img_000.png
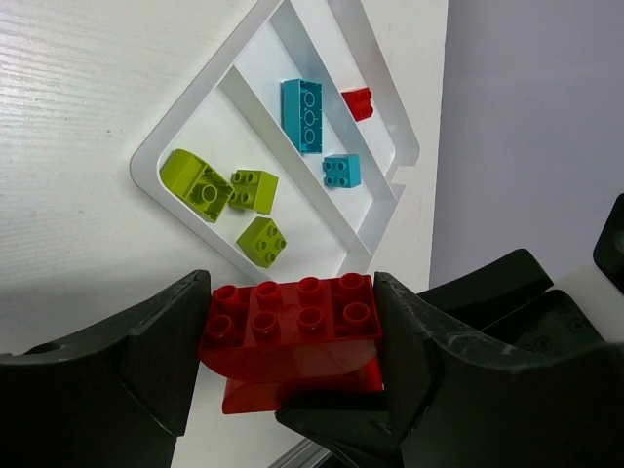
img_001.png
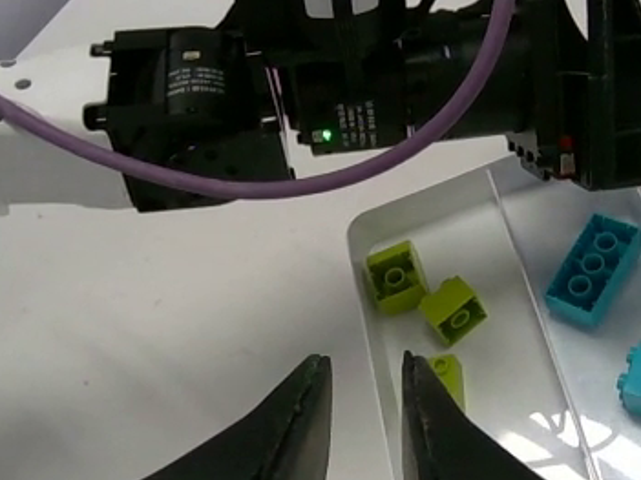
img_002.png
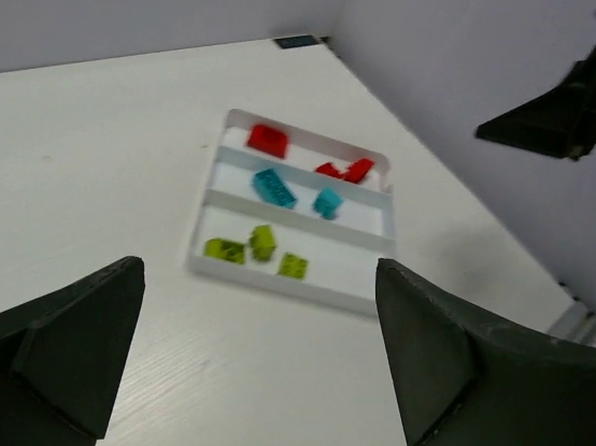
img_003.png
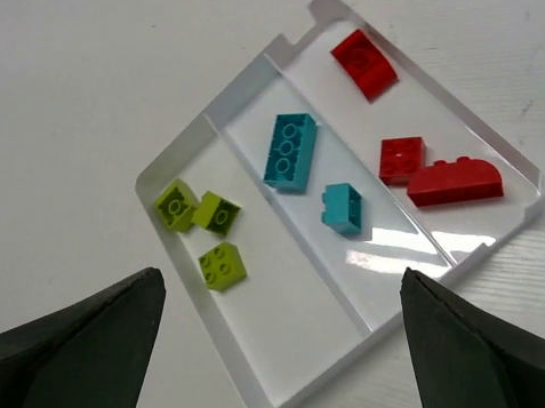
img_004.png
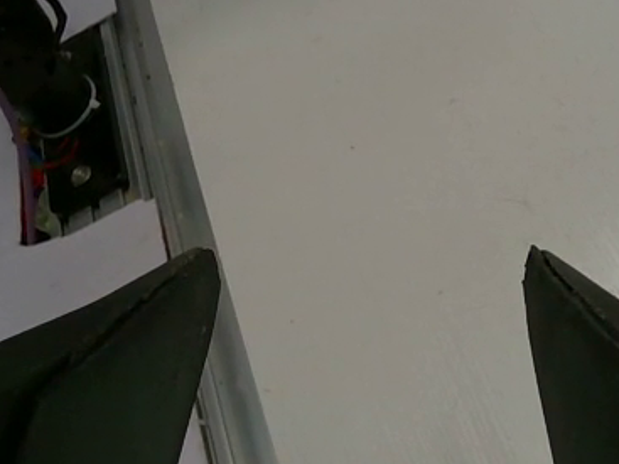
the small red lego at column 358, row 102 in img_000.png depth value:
40 cm
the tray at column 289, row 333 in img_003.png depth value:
36 cm
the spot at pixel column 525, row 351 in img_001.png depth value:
42 cm
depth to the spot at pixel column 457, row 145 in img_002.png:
80 cm
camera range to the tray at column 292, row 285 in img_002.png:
49 cm
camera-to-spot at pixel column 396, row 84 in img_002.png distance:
85 cm
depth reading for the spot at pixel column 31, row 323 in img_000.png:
22 cm
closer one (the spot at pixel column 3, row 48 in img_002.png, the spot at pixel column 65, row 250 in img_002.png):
The spot at pixel column 65, row 250 in img_002.png
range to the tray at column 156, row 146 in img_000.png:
24 cm
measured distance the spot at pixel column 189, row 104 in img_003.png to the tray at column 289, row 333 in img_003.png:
28 cm
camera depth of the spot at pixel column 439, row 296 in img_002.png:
11 cm
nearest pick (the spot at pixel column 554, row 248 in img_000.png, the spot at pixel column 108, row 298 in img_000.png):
The spot at pixel column 108, row 298 in img_000.png
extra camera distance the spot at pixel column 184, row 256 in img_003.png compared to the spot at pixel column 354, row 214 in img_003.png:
8 cm
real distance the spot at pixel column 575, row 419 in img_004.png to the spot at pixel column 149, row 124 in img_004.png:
53 cm
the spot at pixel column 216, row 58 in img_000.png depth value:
28 cm
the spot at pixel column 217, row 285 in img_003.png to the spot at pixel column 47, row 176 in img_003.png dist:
33 cm
